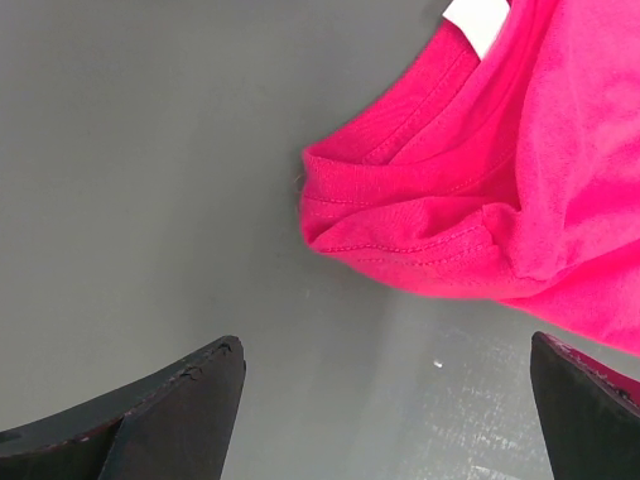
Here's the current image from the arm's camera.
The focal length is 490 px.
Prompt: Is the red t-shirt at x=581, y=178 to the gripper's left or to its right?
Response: right

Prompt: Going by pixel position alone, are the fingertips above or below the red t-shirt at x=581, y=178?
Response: below

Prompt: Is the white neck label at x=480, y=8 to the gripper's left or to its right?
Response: right

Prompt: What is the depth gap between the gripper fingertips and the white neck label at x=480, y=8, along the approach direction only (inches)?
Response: ~5.8 inches

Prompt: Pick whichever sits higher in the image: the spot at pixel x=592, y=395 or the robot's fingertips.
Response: the robot's fingertips

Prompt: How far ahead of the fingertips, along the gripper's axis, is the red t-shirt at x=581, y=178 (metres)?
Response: ~0.102 metres

